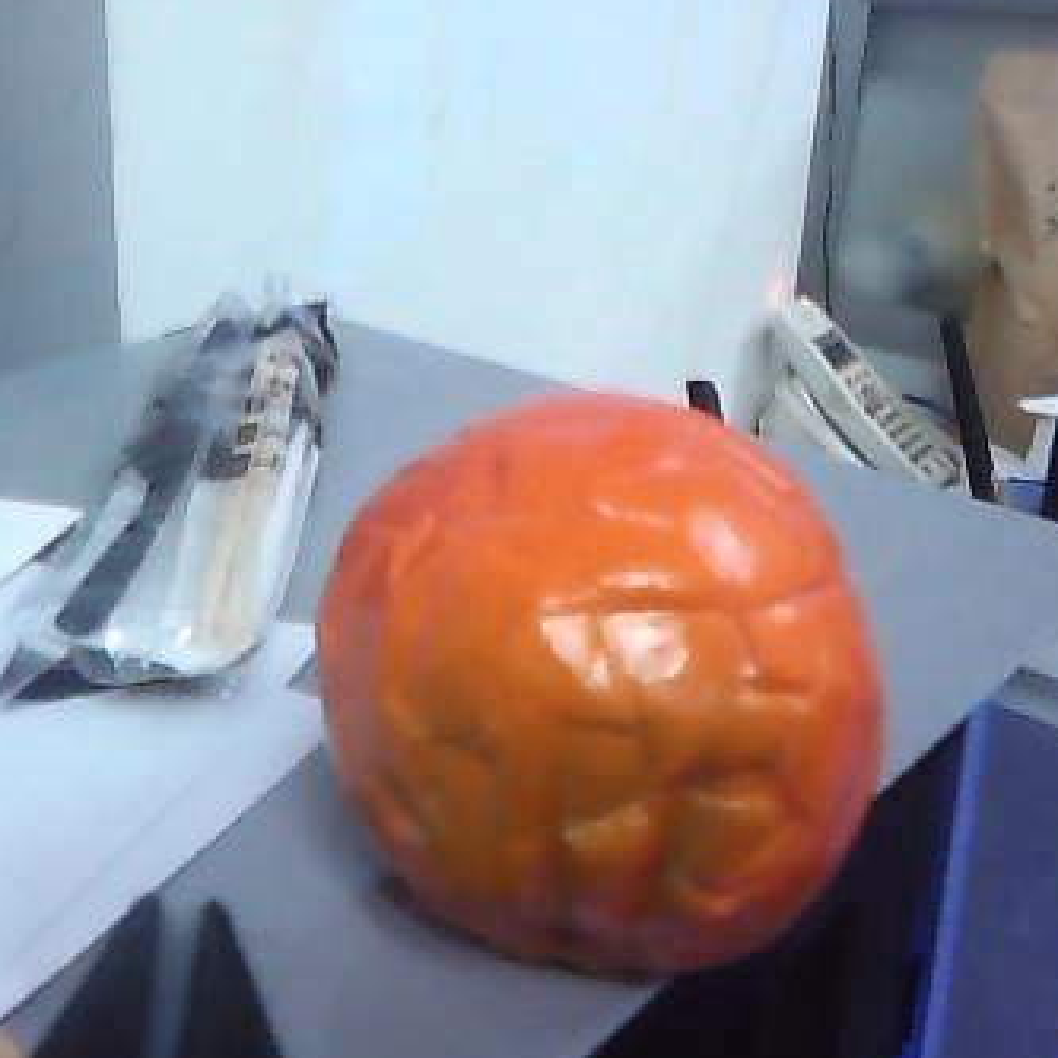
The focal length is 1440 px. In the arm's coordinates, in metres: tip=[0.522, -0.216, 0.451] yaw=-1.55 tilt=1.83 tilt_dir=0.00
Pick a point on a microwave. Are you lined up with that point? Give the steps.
Microwave: pixel (1043, 884)
Going straight down, the gripper lands: below the image
Error right in the image ~ 0.141 m
Error up in the image ~ 0.162 m
Image right, in the arm's axes = (cos(yaw), sin(yaw)) = (cos(-1.55), sin(-1.55)) = (0.021, -1.000)
Image up, in the arm's axes = (-sin(yaw), cos(yaw)) = (1.000, 0.021)
Move = error right * image right + error up * image up = 0.141 * (0.021, -1.000) + 0.162 * (1.000, 0.021) = (0.165, -0.138) m
Target = tip + move = (0.522, -0.216) + (0.165, -0.138) = (0.687, -0.354) m
Length of the move = sqrt(0.165**2 + (-0.138)**2) = 0.215 m
Lined up (within 0.02 m)? 0.215 >= 0.02, so no
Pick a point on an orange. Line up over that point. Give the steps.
Orange: pixel (602, 678)
Going straight down, the gripper lands: below the image
Error right in the image ~ 0.040 m
Error up in the image ~ 0.070 m
Image right, in the arm's axes = (cos(yaw), sin(yaw)) = (cos(-1.55), sin(-1.55)) = (0.021, -1.000)
Image up, in the arm's axes = (-sin(yaw), cos(yaw)) = (1.000, 0.021)
Move = error right * image right + error up * image up = 0.040 * (0.021, -1.000) + 0.070 * (1.000, 0.021) = (0.071, -0.039) m
Target = tip + move = (0.522, -0.216) + (0.071, -0.039) = (0.593, -0.255) m
Length of the move = sqrt(0.071**2 + (-0.039)**2) = 0.081 m
Already lined up (within 0.02 m)? 0.081 >= 0.02, so no
